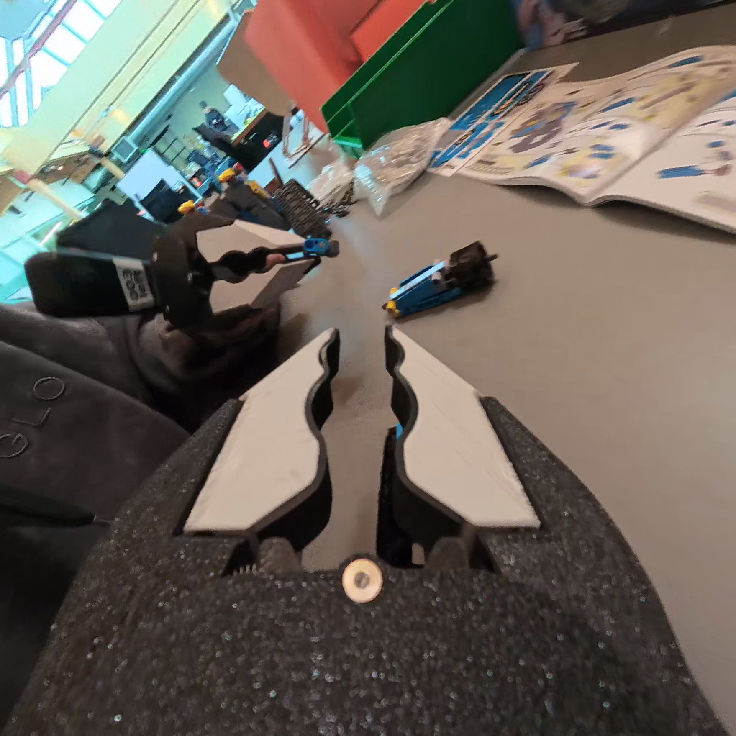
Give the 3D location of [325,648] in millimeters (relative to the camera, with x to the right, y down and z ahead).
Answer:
(-6, 37, 45)

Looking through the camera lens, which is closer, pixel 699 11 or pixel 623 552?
pixel 623 552

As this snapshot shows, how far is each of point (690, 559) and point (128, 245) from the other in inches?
60.37

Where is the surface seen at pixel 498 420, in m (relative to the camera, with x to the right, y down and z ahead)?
(0.033, 0.014, 0.087)

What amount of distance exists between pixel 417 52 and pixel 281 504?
580mm

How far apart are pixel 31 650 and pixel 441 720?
300 millimetres

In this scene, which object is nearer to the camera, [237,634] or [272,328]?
[237,634]

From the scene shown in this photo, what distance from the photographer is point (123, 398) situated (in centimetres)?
35.6

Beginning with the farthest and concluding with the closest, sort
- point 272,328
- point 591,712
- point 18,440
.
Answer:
1. point 272,328
2. point 18,440
3. point 591,712

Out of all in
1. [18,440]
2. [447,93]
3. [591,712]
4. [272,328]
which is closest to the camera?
[591,712]

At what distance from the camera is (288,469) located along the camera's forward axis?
0.243 ft

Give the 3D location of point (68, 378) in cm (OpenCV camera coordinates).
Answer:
(-28.4, 1.0, 31.9)

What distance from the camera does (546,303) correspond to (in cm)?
21.2

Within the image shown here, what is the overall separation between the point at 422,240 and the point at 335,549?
0.942ft

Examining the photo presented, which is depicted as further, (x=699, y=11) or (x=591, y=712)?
(x=699, y=11)

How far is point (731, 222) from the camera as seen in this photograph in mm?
166

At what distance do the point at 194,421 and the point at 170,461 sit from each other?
391 mm

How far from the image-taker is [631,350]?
0.549ft

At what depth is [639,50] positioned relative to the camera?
303 millimetres

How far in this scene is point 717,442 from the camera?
130 millimetres

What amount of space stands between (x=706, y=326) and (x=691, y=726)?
17.2cm

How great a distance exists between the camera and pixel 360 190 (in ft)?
1.585

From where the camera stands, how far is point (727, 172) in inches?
6.98
